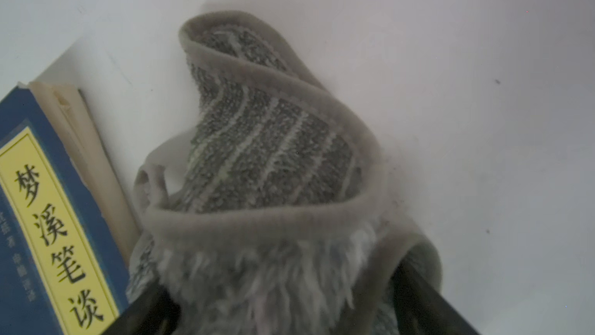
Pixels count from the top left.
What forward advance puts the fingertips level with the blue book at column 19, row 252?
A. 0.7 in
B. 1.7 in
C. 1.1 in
A. 0.7 in
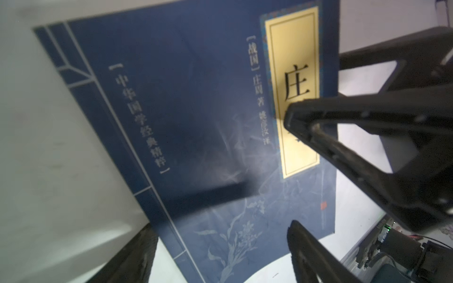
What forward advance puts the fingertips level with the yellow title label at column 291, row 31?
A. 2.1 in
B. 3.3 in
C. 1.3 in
C. 1.3 in
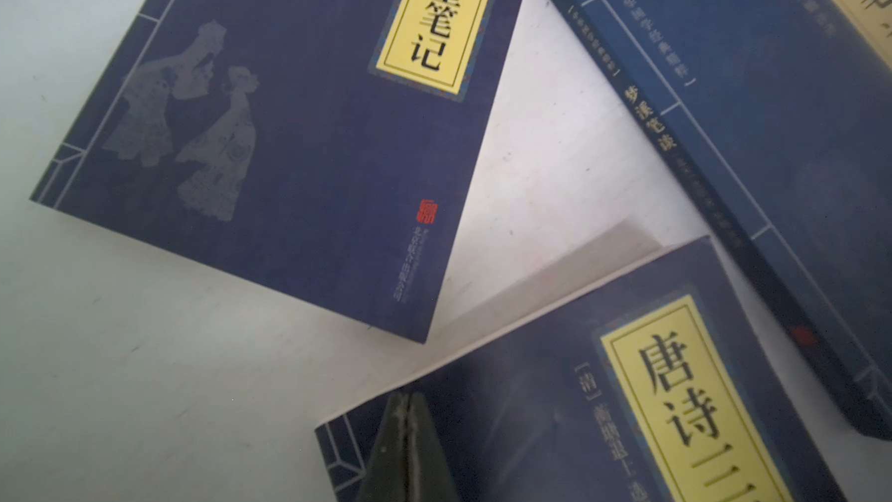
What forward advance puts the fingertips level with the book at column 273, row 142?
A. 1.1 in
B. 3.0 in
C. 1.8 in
C. 1.8 in
